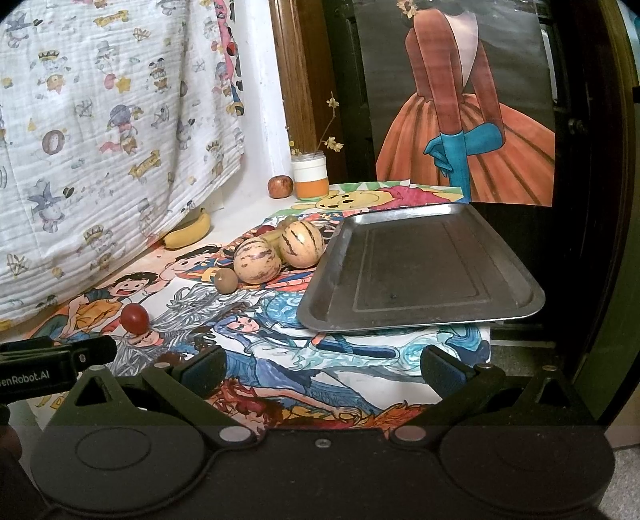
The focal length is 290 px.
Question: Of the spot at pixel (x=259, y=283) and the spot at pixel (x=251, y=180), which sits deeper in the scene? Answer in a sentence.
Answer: It would be the spot at pixel (x=251, y=180).

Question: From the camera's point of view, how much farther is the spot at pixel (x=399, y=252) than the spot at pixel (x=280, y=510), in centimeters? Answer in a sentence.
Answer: The spot at pixel (x=399, y=252) is 30.6 centimetres farther back.

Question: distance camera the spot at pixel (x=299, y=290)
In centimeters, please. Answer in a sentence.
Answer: The camera is 30.1 centimetres from the spot at pixel (x=299, y=290).

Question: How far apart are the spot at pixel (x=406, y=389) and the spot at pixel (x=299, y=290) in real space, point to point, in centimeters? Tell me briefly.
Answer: roughly 15.9 centimetres

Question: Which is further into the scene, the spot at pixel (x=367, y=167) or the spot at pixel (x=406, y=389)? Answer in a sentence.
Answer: The more distant is the spot at pixel (x=367, y=167).

